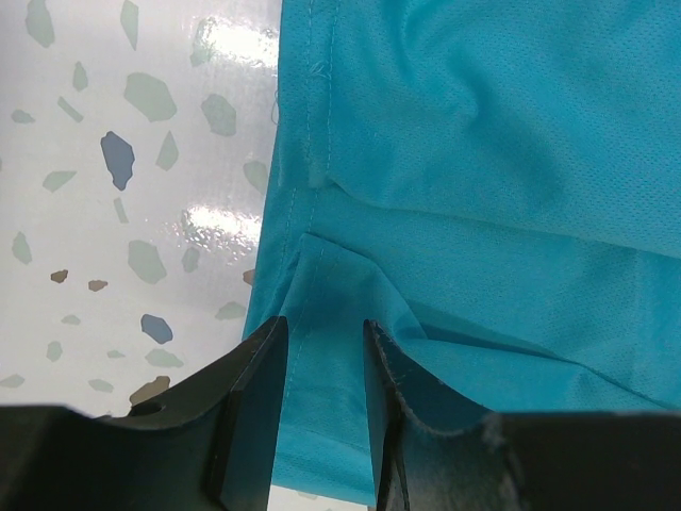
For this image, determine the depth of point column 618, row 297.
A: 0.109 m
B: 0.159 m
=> B
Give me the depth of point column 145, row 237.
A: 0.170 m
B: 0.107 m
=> A
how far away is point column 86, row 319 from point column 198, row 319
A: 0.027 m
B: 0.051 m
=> B
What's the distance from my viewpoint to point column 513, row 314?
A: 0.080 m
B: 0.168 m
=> B
